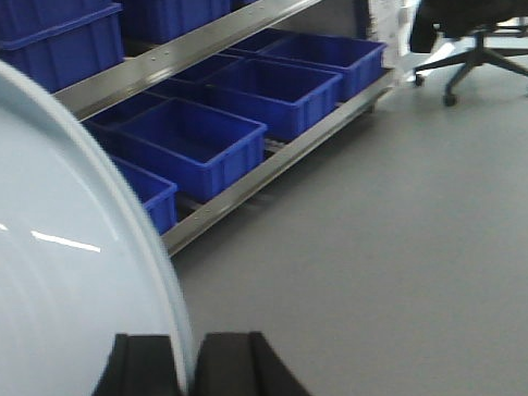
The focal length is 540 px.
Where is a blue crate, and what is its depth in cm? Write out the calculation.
Location: (286, 104)
Edges: (208, 88), (331, 110)
Apparent span = sqrt((331 - 208)^2 + (110 - 88)^2) = 125 px
Physical span: about 58.7 cm
Distance from the camera = focal length * physical span / apparent span = 540 * 58.7 / 125 = 253.6 cm
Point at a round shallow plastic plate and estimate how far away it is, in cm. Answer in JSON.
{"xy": [1, 251], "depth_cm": 17.2}
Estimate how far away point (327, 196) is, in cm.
211.2
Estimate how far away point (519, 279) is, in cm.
149.6
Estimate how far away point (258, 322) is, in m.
1.593
